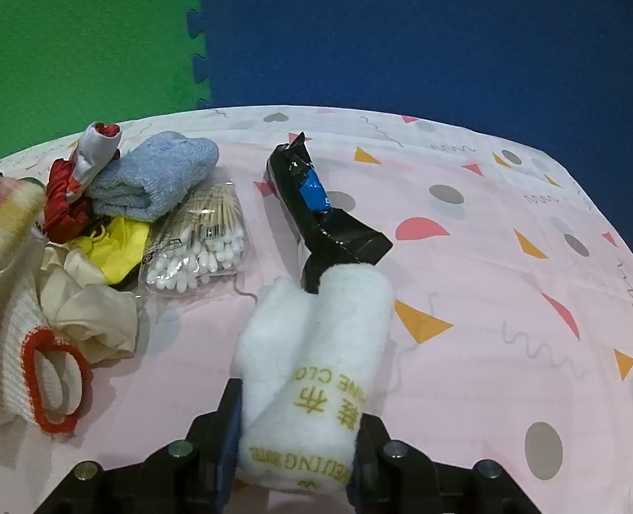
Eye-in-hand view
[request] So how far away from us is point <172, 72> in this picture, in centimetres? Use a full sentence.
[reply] As far as I can tell, point <172, 72> is 38.6 cm from the camera.
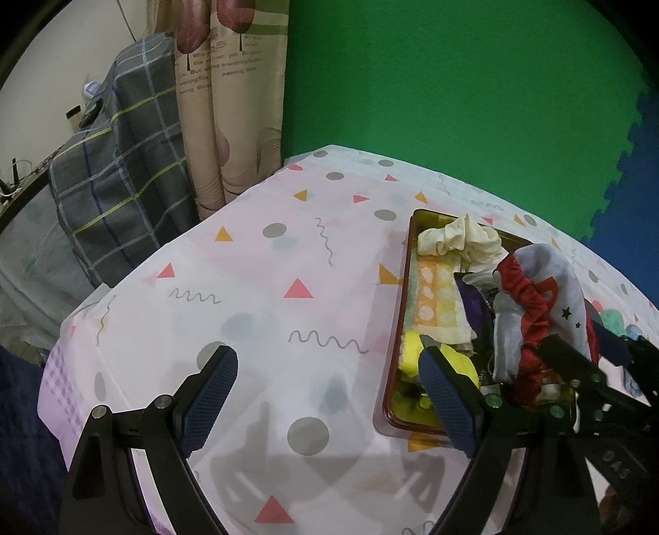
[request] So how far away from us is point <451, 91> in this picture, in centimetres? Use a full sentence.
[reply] As far as I can tell, point <451, 91> is 33.5 cm from the camera.
